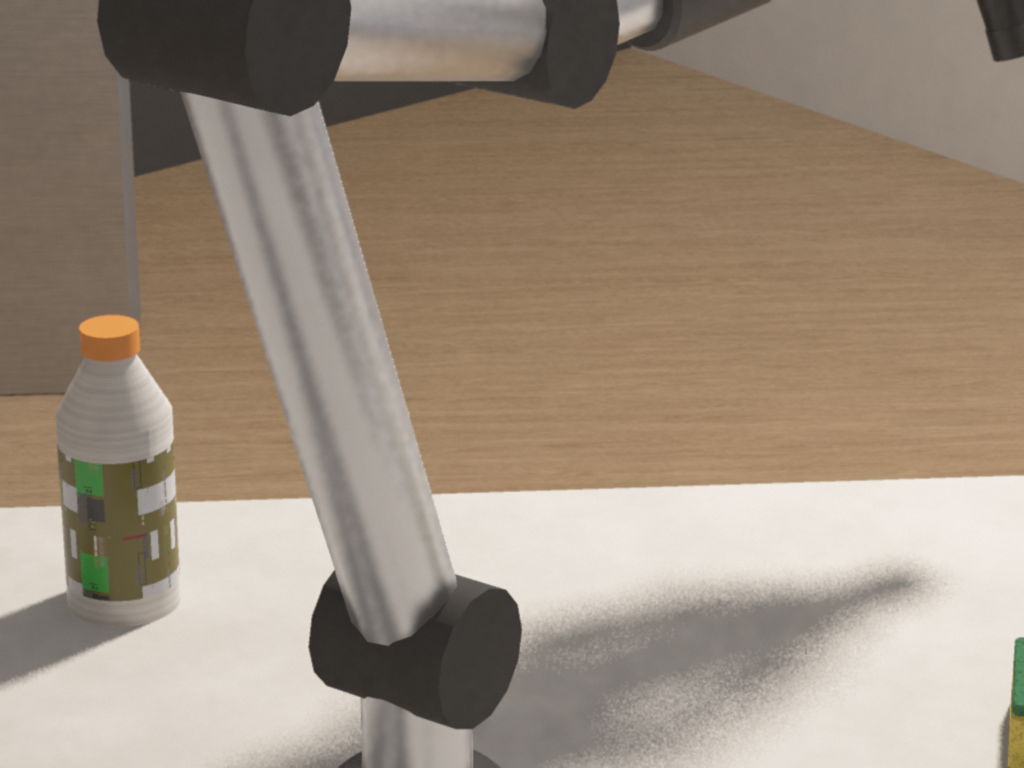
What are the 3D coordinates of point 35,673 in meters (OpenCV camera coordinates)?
(-0.241, 0.146, 1.615)

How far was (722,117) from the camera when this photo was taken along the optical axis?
490.5 cm

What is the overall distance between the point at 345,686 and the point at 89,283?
251.1 centimetres

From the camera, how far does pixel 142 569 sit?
1651mm

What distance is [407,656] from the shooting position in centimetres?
138.2

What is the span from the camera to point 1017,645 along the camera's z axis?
1.564 m

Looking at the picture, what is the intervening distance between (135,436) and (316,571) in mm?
150

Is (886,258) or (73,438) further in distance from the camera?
(886,258)

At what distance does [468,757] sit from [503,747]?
115 mm

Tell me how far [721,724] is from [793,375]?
2.439 metres

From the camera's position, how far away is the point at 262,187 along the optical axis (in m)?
1.225

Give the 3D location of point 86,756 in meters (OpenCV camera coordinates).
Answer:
(-0.205, 0.179, 1.538)

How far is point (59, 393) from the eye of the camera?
3931mm

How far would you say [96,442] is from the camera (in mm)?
1619

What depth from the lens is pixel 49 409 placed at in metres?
3.892

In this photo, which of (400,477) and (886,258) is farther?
(886,258)

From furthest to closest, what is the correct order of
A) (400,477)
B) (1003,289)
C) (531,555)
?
1. (1003,289)
2. (531,555)
3. (400,477)

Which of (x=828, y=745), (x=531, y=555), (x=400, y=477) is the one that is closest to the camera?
(x=400, y=477)

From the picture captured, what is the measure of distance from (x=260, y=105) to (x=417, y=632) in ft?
0.972

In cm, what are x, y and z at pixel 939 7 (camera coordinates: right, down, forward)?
(62.5, -55.1, 467.1)

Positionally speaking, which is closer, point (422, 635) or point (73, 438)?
point (422, 635)

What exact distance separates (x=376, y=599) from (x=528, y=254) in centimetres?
301.5

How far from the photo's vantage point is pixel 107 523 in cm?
163.7
